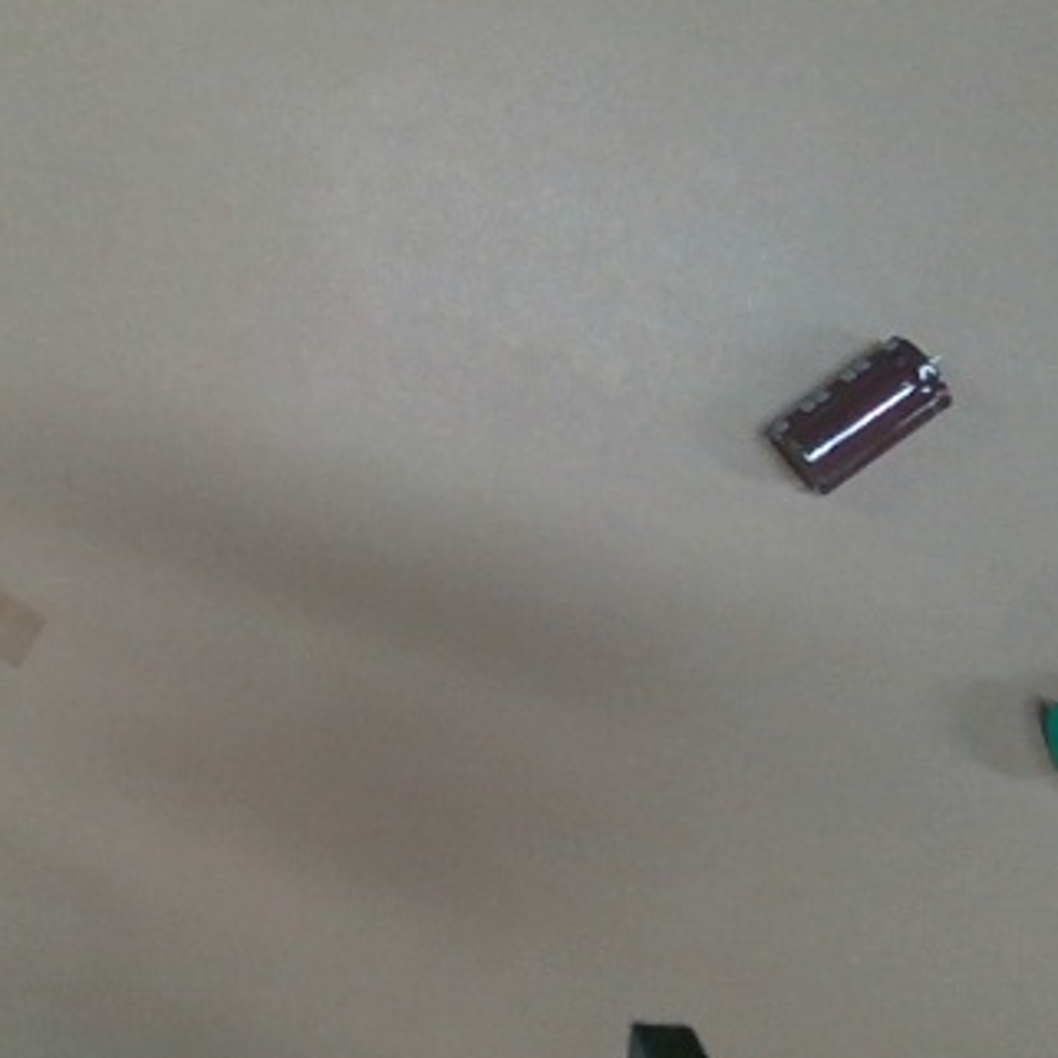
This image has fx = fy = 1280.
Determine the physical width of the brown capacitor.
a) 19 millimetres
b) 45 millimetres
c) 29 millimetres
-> c
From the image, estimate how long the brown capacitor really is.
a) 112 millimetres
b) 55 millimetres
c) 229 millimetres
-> b
